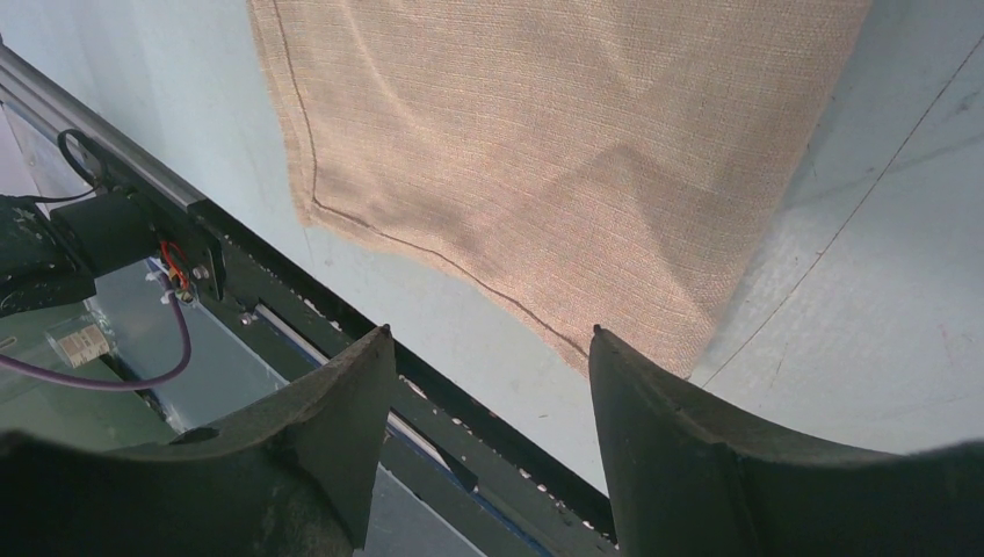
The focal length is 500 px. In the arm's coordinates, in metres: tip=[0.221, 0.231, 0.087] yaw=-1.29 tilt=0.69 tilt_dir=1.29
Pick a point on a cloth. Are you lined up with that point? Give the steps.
Cloth: pixel (548, 144)
Spot straight below the gripper: (594, 245)
Error right in the picture ~ -0.024 m
Error up in the picture ~ 0.037 m
Picture right, in the arm's axes = (cos(yaw), sin(yaw)) = (cos(-1.29), sin(-1.29)) = (0.277, -0.961)
Picture up, in the arm's axes = (-sin(yaw), cos(yaw)) = (0.961, 0.277)
Move = error right * picture right + error up * picture up = -0.024 * (0.277, -0.961) + 0.037 * (0.961, 0.277) = (0.029, 0.033) m
Goal = tip + move = (0.221, 0.231) + (0.029, 0.033) = (0.250, 0.264) m
Distance to move = sqrt(0.029**2 + 0.033**2) = 0.044 m
Lined up (within 0.02 m)? 0.044 >= 0.02, so no
